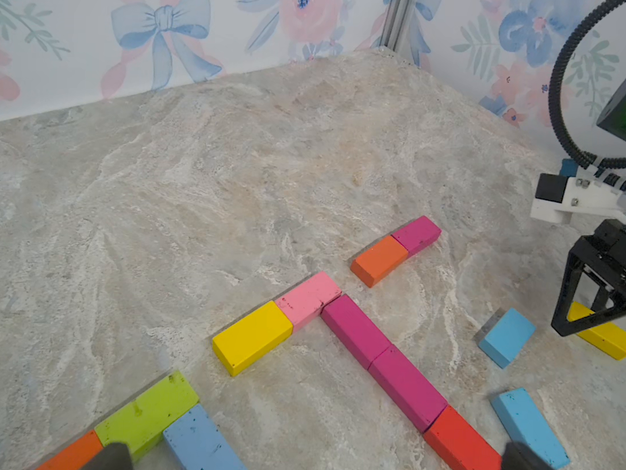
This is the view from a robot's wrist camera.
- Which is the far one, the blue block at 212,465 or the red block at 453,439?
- The red block
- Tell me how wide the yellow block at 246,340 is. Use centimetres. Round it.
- 3 centimetres
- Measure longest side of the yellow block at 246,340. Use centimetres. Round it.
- 6 centimetres
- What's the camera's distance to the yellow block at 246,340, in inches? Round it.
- 12 inches
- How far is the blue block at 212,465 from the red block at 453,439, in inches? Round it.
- 7 inches
